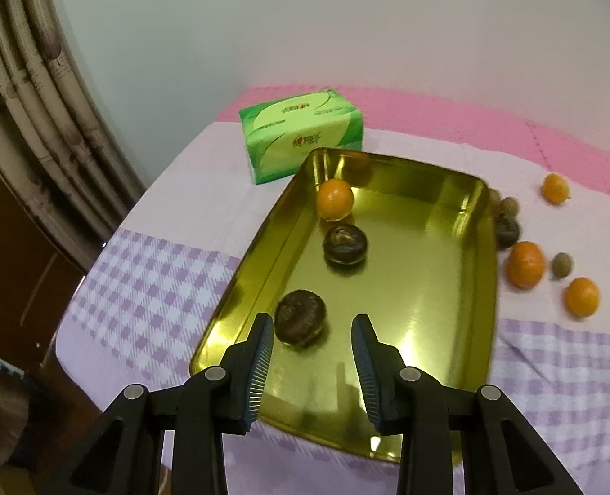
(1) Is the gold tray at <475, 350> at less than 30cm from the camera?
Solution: yes
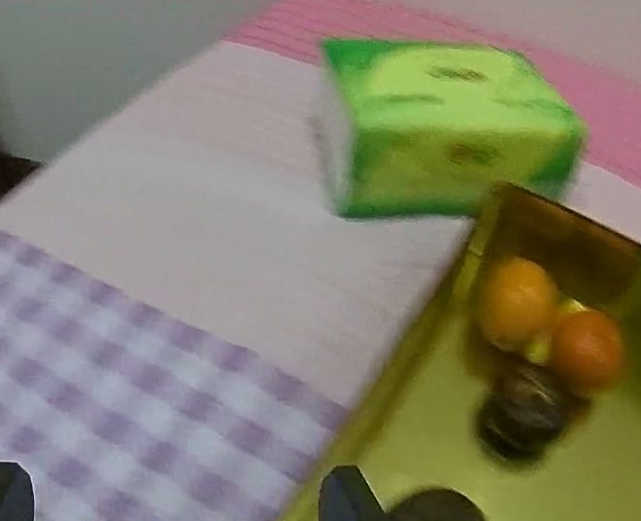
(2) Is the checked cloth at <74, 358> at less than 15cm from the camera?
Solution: no
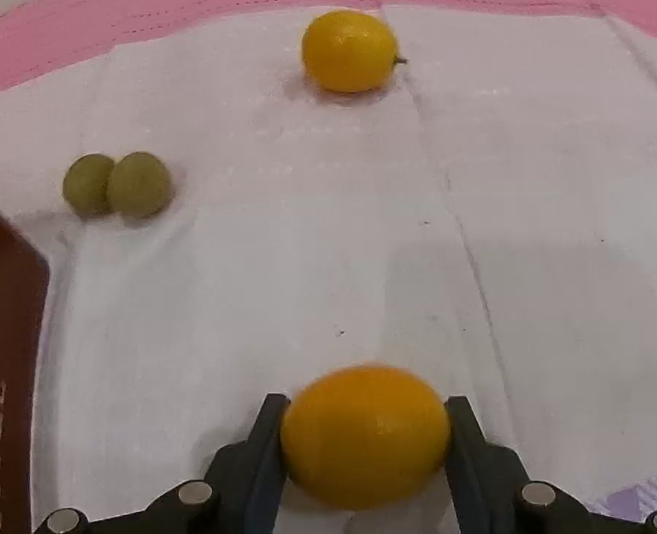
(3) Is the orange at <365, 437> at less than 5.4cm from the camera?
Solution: no
